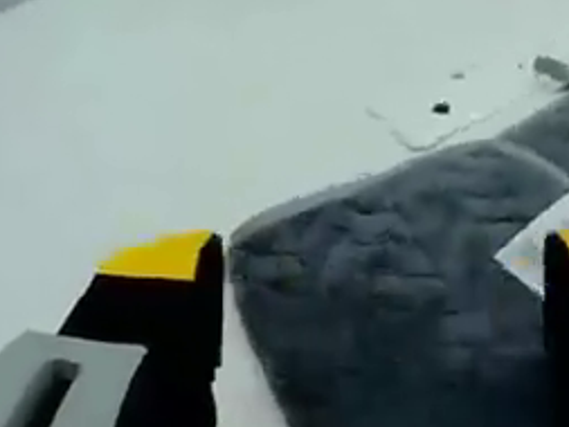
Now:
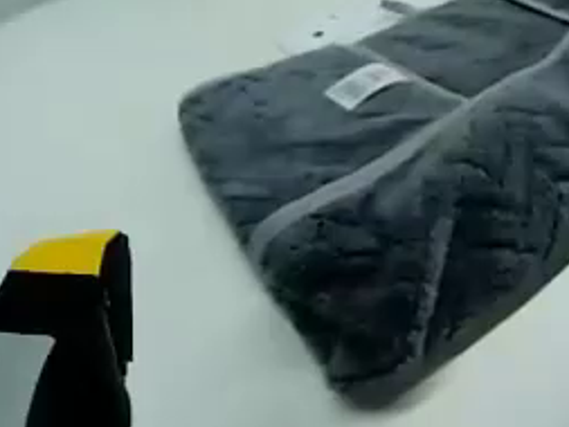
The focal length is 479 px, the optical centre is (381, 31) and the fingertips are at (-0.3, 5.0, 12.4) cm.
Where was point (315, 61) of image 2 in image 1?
[464, 177]
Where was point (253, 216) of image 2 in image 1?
out of view
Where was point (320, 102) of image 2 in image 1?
[490, 274]
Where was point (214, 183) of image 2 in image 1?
out of view
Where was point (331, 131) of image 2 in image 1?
[525, 347]
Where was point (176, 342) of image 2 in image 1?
out of view
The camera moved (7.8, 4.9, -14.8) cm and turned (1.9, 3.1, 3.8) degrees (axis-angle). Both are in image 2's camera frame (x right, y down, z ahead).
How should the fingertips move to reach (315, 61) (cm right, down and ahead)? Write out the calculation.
Match in image 1: (464, 177)
Lens distortion: small
Corrected for the turn = (464, 177) rotated by (-1.9, -3.1, -3.8) degrees = (448, 188)
Shift in x = 448 − 315 = 133 px
Pixels from centre = 448 − 381 = 67 px
Depth = (focal length × move right − pixels from centre × move ahead) / shift = (479 × 7.8 − 67 × (-14.8)) / 133 = (3736.2 − (-991.6)) / 133 = 4727.8 / 133 = 35.5 cm
Right of the camera = (x − centre x) × depth / focal length = (315 − 381) × 35.5 / 479 = -4.9 cm
Down from the camera = (y − centre y) × depth / focal length = (61 − 31) × 35.5 / 479 = 2.2 cm
From the fingertips = (right, down, depth) − fingertips = (-4.9, 2.2, 35.5) − (-0.3, 5.0, 12.4) = (-4.6, -2.8, 23.1) cm
Between the fingers? no
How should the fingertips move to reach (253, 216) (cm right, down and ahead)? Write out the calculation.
Match in image 1: out of view, so can't triangulate
Depth ≈ 22.0 cm
Right of the camera ≈ -6.4 cm
Down from the camera ≈ 9.2 cm
From the fingertips = (right, down, depth) − fingertips = (-6.4, 9.2, 22.0) − (-0.3, 5.0, 12.4) = (-6.1, 4.2, 9.6) cm
Between the fingers? no
